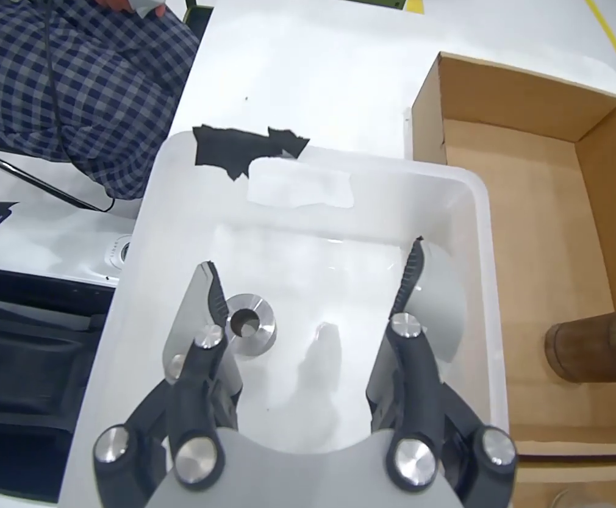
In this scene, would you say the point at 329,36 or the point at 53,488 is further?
the point at 53,488

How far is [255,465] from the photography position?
57 mm

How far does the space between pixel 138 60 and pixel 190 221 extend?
1.265 ft

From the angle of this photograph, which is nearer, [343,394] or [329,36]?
[343,394]

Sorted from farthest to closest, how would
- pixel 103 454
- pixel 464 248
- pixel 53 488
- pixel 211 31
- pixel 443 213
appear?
pixel 53 488 → pixel 211 31 → pixel 443 213 → pixel 464 248 → pixel 103 454

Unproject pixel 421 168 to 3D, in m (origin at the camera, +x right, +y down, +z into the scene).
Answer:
(0.069, -0.053, 0.177)

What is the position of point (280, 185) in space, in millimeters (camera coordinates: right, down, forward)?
(-21, -47, 204)

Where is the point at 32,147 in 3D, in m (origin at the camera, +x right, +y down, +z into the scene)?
(-0.407, -0.157, 0.421)

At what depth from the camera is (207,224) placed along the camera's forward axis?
259mm

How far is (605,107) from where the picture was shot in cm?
27.5

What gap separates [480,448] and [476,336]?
100 mm

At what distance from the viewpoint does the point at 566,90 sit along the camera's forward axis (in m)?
0.268

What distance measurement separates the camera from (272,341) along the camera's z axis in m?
0.213

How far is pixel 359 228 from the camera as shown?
248 mm

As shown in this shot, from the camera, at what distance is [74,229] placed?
0.504m

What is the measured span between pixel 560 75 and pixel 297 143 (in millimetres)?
448

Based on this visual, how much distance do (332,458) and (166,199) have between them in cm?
16.2

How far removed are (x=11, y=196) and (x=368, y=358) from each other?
0.805 meters

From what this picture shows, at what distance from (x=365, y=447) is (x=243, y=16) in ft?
1.547

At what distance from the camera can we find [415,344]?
8.2 centimetres

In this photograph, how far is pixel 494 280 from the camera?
0.507 ft

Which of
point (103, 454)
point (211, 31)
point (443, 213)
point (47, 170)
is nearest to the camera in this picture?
point (103, 454)
